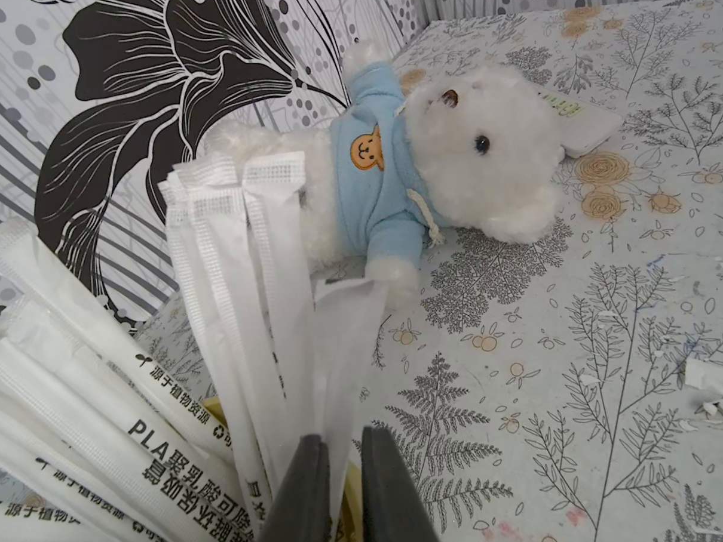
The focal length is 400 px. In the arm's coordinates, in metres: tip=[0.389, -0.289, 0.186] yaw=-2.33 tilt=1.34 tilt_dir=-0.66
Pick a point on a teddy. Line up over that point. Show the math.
Teddy: at (449, 155)
Spot straight below the gripper: (340, 447)
Offset right in the image ~ 0.052 m
Offset up in the image ~ 0.211 m
Image right, in the arm's axes = (cos(yaw), sin(yaw)) = (cos(-2.33), sin(-2.33)) = (-0.688, -0.725)
Image up, in the arm's axes = (-sin(yaw), cos(yaw)) = (0.725, -0.688)
Move = offset right * image right + offset up * image up = 0.052 * (-0.688, -0.725) + 0.211 * (0.725, -0.688) = (0.117, -0.183) m
Target = tip + move = (0.389, -0.289) + (0.117, -0.183) = (0.506, -0.472) m
Distance to move = sqrt(0.117**2 + (-0.183)**2) = 0.217 m
Lined up already (within 0.02 m)? 0.217 >= 0.02, so no
